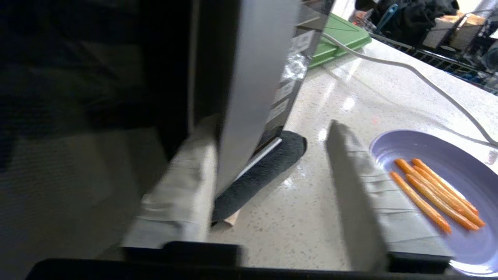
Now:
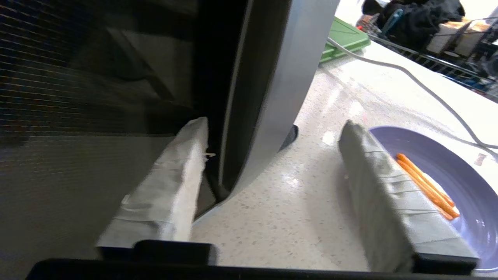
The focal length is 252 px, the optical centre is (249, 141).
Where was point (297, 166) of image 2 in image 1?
[310, 178]
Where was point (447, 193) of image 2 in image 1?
[469, 200]
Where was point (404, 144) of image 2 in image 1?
[420, 148]
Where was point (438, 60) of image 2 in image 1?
[435, 55]
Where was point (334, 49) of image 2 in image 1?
[336, 49]
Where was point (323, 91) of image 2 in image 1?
[328, 93]
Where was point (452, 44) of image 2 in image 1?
[448, 39]
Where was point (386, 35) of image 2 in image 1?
[382, 31]
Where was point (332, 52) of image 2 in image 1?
[334, 51]
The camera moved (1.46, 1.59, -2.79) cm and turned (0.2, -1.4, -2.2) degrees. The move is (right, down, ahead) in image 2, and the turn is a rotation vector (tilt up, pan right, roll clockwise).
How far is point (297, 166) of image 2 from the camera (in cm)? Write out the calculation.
In image 1: (310, 178)
Lens distortion: small
Corrected for the turn = (310, 178) rotated by (-0.2, 1.4, 2.2) degrees = (315, 182)
Disparity in x = 315 − 297 = 18 px
Pixels from centre = 315 − 249 = 66 px
Depth = (focal length × move right − pixels from centre × move ahead) ÷ disparity = (252 × 1.46 − 66 × (-2.79)) ÷ 18 = (367.92 − (-184.14)) ÷ 18 = 552.06 ÷ 18 = 30.7 cm
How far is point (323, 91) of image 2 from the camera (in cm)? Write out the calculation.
In image 1: (328, 93)
Lens distortion: small
Corrected for the turn = (328, 93) rotated by (-0.2, 1.4, 2.2) degrees = (337, 97)
Disparity in x = 337 − 323 = 14 px
Pixels from centre = 337 − 249 = 88 px
Depth = (focal length × move right − pixels from centre × move ahead) ÷ disparity = (252 × 1.46 − 88 × (-2.79)) ÷ 14 = (367.92 − (-245.52)) ÷ 14 = 613.44 ÷ 14 = 43.8 cm
